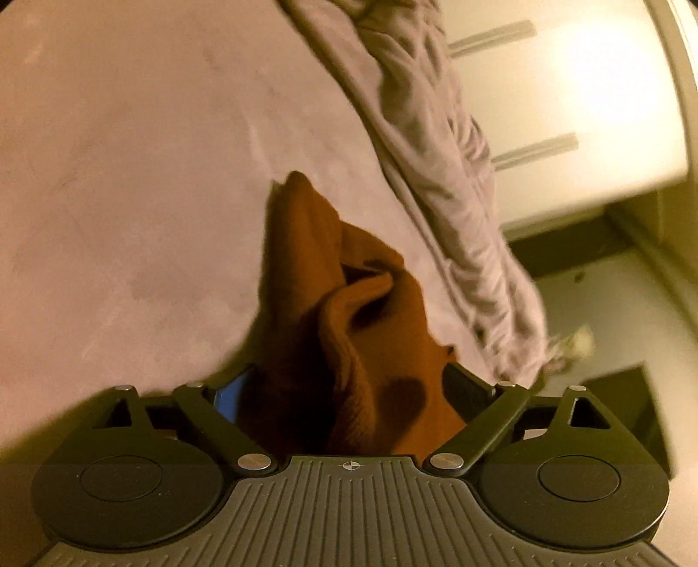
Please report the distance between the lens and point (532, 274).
129 inches
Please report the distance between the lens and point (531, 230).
150 inches
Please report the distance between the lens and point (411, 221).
20 inches
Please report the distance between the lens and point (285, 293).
7 inches
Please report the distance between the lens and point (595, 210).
130 inches
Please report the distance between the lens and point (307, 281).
7 inches
